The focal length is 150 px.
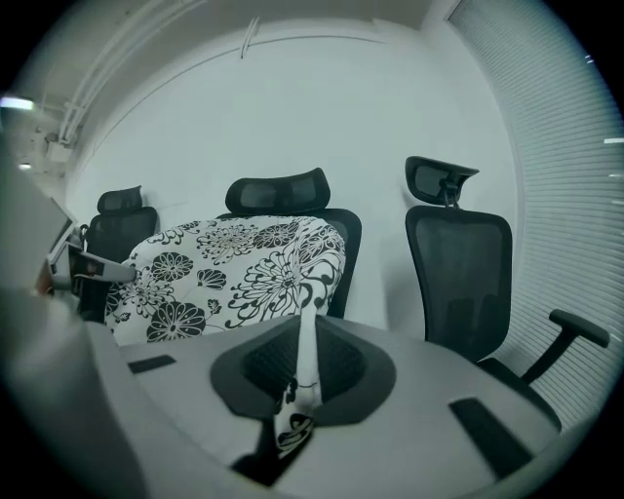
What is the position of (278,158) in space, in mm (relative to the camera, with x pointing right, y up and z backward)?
(-76, 205, -311)

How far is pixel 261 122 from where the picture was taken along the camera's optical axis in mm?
307

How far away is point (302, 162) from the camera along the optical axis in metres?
0.30

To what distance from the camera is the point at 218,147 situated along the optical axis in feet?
1.10

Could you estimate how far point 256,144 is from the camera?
0.32 metres

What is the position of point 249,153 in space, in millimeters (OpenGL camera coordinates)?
(-157, 235, -323)

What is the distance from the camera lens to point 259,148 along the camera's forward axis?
31.7 centimetres

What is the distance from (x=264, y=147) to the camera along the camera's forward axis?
12.39 inches

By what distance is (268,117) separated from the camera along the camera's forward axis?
0.30 meters

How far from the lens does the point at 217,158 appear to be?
33.8cm

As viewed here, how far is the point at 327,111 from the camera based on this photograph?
0.28 metres

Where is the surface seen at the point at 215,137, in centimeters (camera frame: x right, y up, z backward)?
(-28.1, 32.0, -33.2)
